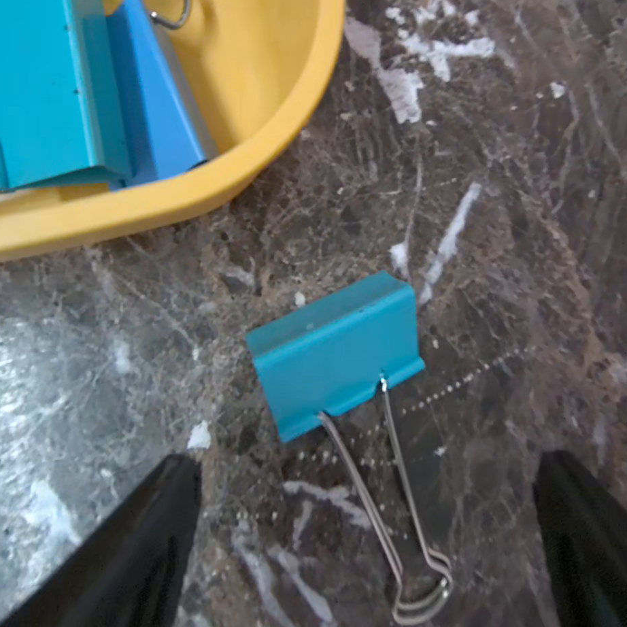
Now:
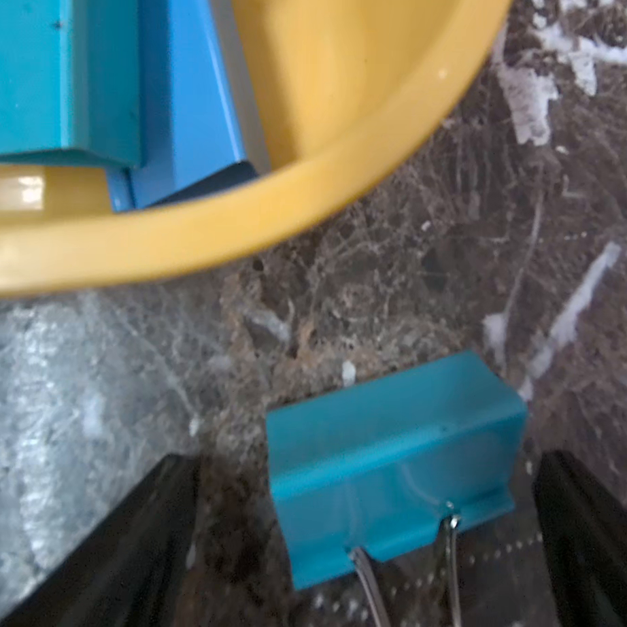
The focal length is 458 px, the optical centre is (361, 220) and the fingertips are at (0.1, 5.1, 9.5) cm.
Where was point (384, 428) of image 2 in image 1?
[328, 317]
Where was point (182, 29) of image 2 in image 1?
[148, 79]
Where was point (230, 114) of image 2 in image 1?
[190, 130]
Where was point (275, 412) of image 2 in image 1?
[251, 332]
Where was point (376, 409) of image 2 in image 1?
[321, 309]
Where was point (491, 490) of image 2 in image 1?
[408, 359]
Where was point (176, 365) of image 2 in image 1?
[176, 314]
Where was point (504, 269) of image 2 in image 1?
[400, 212]
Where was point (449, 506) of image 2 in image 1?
[381, 374]
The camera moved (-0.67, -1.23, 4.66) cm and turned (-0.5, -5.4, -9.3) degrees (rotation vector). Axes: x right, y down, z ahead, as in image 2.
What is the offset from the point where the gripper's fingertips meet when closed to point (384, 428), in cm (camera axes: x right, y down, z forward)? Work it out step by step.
In image 1: (328, 317)
Lens distortion: small
Corrected for the turn = (328, 317) rotated by (0.5, 5.4, 9.3) degrees = (356, 309)
Disparity in y = 309 - 428 = -119 px
Pixels from centre = 309 - 220 = 89 px
Depth = (focal length · move down - pixels from centre · move ahead) / disparity = (458 · (-1.23) - 89 · 4.66) / (-119) = (-563.34 - 414.74) / (-119) = -978.08 / (-119) = 8.2 cm
Right of the camera ≈ 0.4 cm
Down from the camera ≈ 3.5 cm
Offset = (right, down, depth) - fingertips = (0.4, 3.5, 8.2) - (0.1, 5.1, 9.5) = (0.3, -1.6, -1.3) cm
Would the fingertips close on that exact spot? no
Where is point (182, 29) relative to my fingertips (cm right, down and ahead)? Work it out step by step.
In image 1: (148, 79)
Lens distortion: small
Corrected for the turn = (148, 79) rotated by (0.5, 5.4, 9.3) degrees = (222, 52)
Disparity in x = 222 - 182 = 40 px
Pixels from centre = 222 - 361 = -139 px
Depth = (focal length · move right - pixels from centre · move ahead) / disparity = (458 · (-0.67) - (-139) · 4.66) / 40 = (-306.86 - (-647.74)) / 40 = 340.88 / 40 = 8.5 cm
Right of the camera ≈ -3.3 cm
Down from the camera ≈ -3.3 cm
Offset = (right, down, depth) - fingertips = (-3.3, -3.3, 8.5) - (0.1, 5.1, 9.5) = (-3.4, -8.4, -1.0) cm
Would the fingertips close on that exact spot? no
